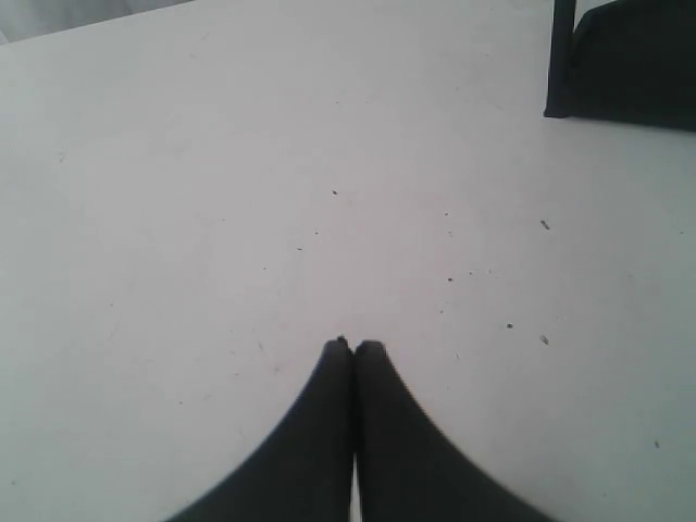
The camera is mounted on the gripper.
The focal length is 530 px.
table visible: YES.
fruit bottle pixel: No fruit bottle in this image.
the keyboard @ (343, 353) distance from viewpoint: Can't see any keyboard.
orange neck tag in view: NO.
